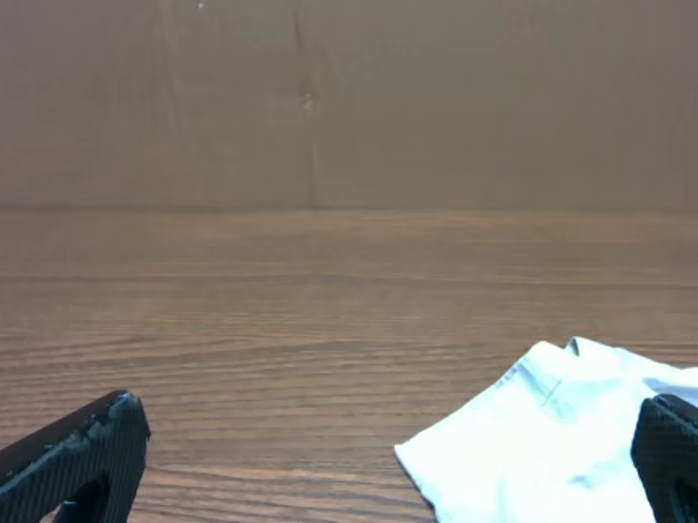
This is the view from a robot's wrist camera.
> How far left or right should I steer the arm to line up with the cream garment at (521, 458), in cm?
7.5 cm right
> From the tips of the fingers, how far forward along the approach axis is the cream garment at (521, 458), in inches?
5.8 in
